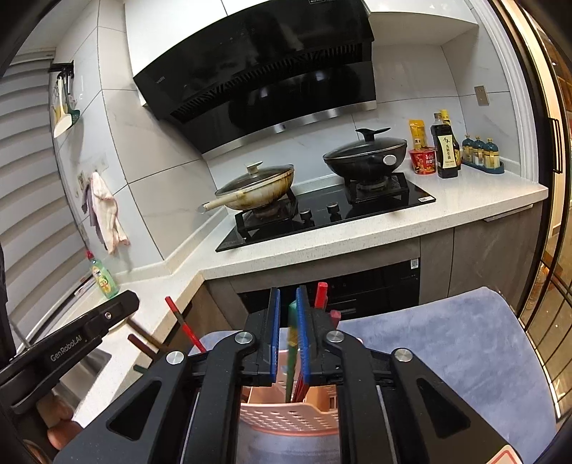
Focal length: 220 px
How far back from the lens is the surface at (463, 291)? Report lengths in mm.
approx. 595 mm

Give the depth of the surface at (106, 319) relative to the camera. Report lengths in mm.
approx. 110 mm

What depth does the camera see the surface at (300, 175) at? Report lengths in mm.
approx. 1082 mm

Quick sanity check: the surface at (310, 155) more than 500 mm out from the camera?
yes

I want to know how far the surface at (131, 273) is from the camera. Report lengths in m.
approx. 0.747 m

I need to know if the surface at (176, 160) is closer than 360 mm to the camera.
no

